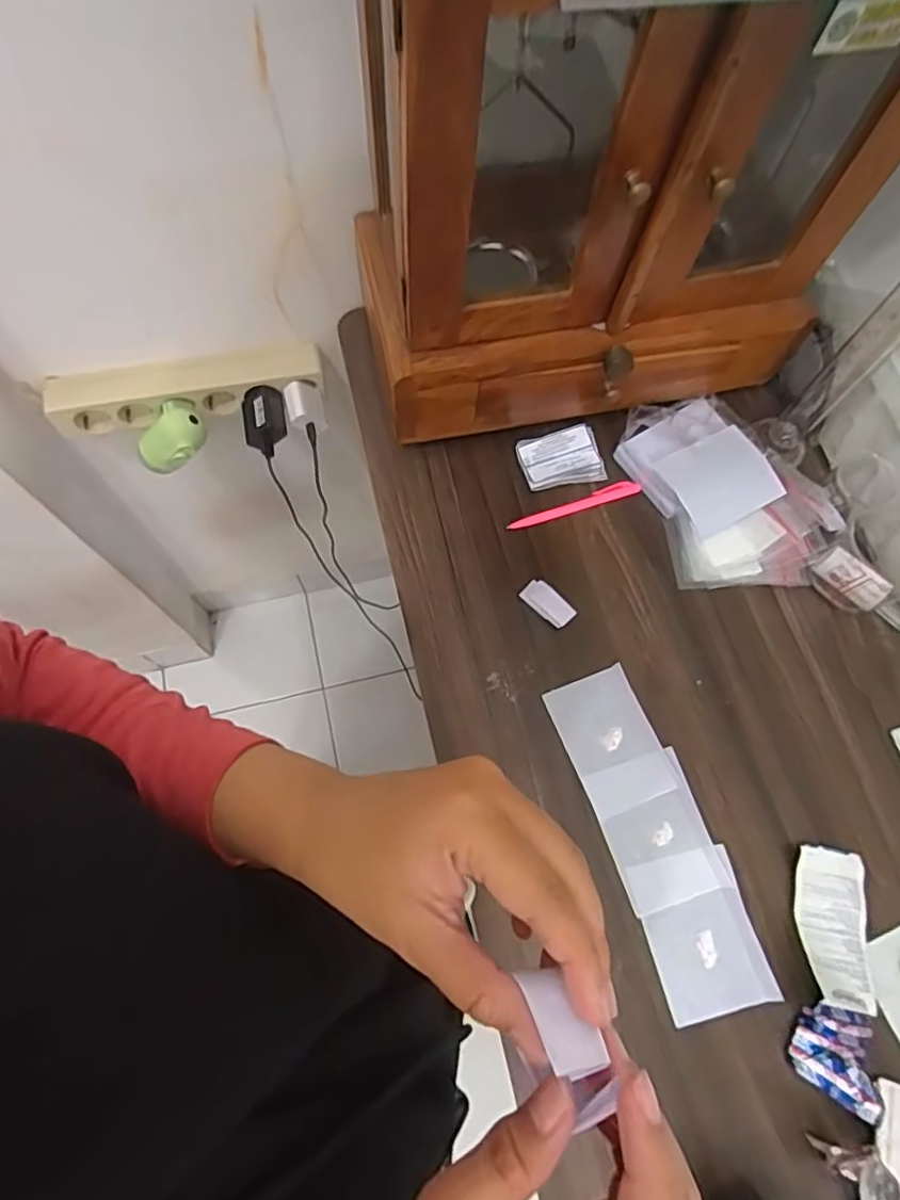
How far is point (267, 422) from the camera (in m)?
0.679
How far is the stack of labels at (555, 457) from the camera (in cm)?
61.7
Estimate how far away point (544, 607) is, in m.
0.563
